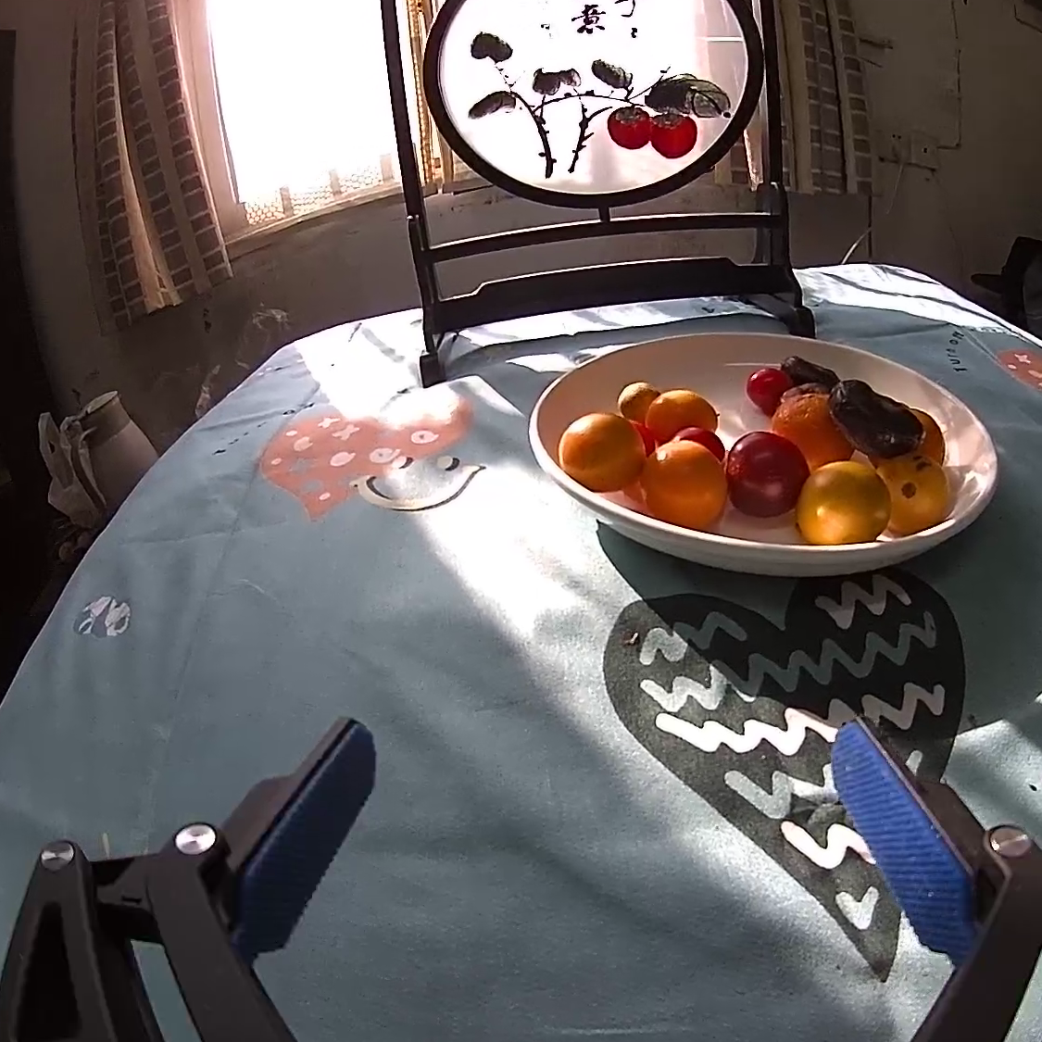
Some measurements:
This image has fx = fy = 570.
- For which would a laser rangefinder at the camera measure a shorter light flight time: the orange fruit seen at (603,454) or the small red round fruit seen at (675,131)?
Options: the orange fruit | the small red round fruit
- the orange fruit
- To shove the white plate seen at (711,366) toward the middle of the image, which side of it do you press on, right or left?
Options: left | right
- right
- If the picture were mirrored top-to-bottom, would the small red round fruit seen at (675,131) then sit nearer the bottom edge than the orange fruit seen at (603,454)?
Options: yes | no
- yes
